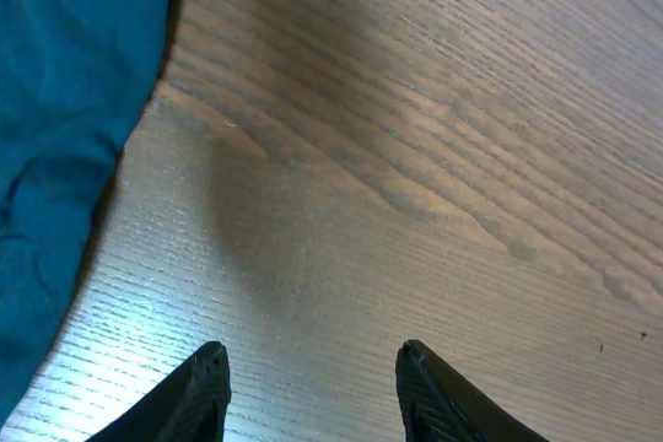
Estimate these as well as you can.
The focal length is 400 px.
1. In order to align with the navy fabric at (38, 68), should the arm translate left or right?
left
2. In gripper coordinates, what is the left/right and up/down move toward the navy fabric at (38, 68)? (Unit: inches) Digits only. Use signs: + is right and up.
[-4.5, 2.3]
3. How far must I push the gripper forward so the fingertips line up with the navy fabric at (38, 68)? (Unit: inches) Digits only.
4.1
